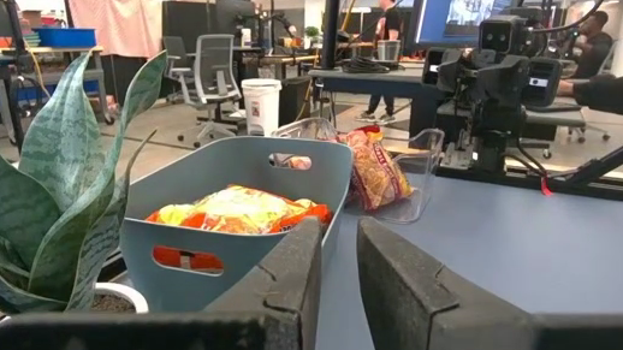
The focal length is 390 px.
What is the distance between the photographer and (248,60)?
4419mm

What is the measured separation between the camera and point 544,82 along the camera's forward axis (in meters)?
0.496

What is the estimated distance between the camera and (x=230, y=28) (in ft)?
13.716

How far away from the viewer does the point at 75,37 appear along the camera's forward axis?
3748mm

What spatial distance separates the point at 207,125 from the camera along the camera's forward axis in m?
4.309

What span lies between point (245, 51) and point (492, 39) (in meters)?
3.965

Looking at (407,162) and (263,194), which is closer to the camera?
(263,194)

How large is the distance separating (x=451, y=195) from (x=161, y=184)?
45.7 centimetres

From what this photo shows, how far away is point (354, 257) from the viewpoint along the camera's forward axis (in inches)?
18.40

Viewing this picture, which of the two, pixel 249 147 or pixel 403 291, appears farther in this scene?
pixel 249 147

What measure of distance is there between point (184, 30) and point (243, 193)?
516.7 cm

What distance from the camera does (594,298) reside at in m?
0.389

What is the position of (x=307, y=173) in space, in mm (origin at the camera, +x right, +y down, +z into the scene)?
(-6, -2, 534)

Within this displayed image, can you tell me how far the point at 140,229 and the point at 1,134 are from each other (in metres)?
4.326

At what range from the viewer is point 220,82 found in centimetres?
402.6

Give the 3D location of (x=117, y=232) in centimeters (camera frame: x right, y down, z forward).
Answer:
(-11.7, 3.5, 23.1)

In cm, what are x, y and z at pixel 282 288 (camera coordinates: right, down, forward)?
(-0.5, 1.9, 6.6)

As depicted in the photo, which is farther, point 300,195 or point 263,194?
point 300,195

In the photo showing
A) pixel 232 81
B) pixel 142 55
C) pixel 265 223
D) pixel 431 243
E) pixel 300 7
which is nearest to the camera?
pixel 265 223

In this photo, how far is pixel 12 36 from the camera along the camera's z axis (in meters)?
2.464

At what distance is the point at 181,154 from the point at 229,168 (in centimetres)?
325.5

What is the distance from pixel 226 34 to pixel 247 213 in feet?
12.991

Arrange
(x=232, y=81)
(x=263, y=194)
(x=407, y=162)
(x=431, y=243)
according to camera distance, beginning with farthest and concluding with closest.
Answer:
1. (x=232, y=81)
2. (x=407, y=162)
3. (x=431, y=243)
4. (x=263, y=194)
